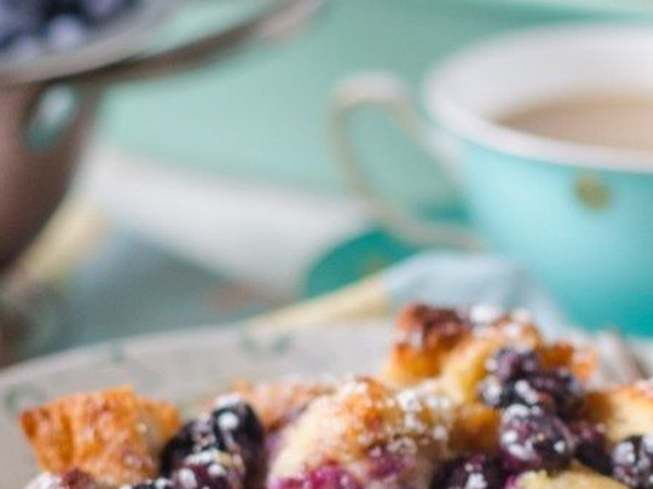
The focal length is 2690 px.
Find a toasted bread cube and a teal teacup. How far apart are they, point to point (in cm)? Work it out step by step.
Toasted bread cube: at (102, 434), depth ≈ 46.7 cm
Teal teacup: at (645, 198), depth ≈ 59.9 cm
Gap across the image ≈ 11.6 cm
Depth gap = 59.9 - 46.7 = 13.2 cm
Total distance = √(gap across the image² + depth gap²) = √(11.6² + 13.2²) = 17.6 cm
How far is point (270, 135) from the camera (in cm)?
77.7
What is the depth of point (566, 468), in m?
0.461
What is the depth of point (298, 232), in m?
0.743
